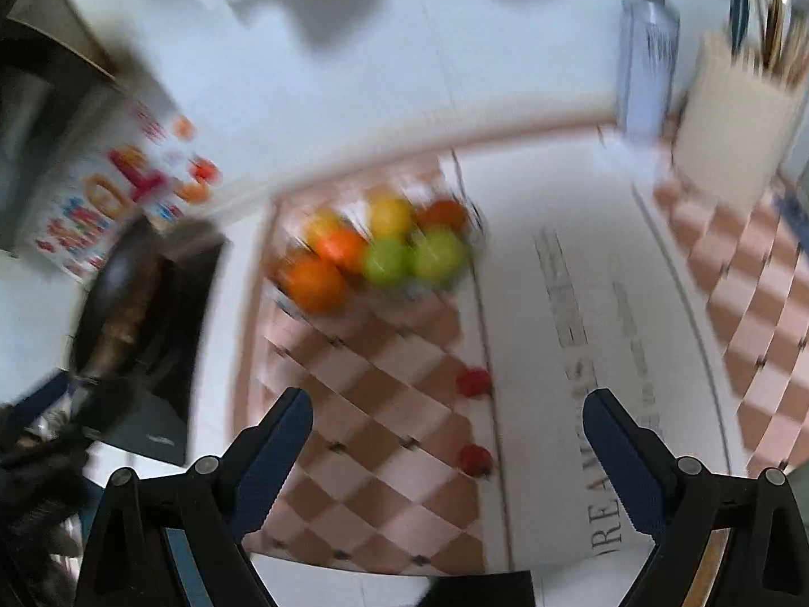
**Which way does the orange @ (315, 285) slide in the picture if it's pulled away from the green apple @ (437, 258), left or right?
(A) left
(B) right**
(A) left

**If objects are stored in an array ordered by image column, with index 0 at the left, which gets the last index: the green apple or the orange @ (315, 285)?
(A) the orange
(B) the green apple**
(B) the green apple

